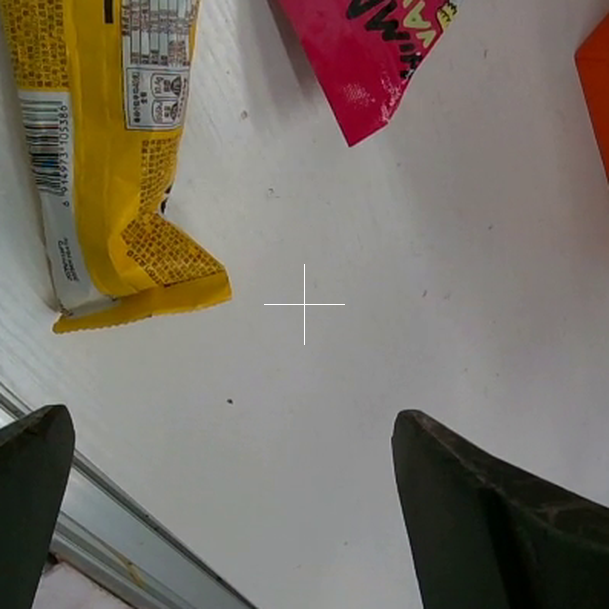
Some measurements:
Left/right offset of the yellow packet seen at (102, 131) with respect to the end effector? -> left by 4.0 cm
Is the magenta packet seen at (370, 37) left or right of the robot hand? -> right
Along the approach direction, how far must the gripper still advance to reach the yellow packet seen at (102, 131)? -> 8.4 cm
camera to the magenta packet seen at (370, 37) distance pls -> 21.5 cm
